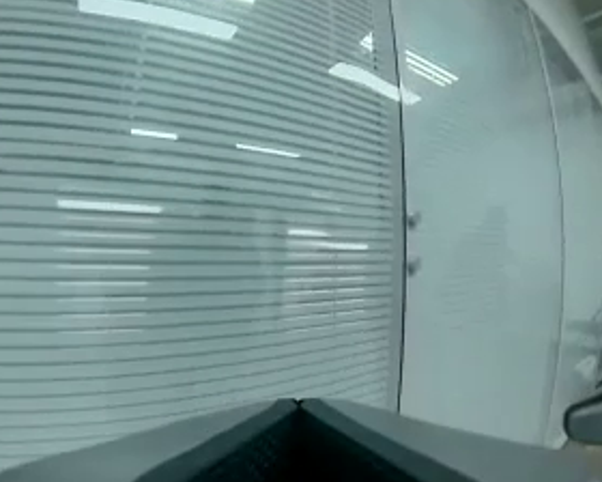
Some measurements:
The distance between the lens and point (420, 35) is 670 millimetres.
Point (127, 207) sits 379 millimetres from the camera.
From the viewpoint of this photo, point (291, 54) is 494 millimetres away.
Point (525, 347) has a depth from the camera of 974 millimetres.
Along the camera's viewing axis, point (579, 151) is 1307 millimetres out.
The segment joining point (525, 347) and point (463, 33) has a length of 1014 millimetres.
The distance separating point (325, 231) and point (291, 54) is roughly 304 millimetres.
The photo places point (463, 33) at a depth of 772 millimetres.
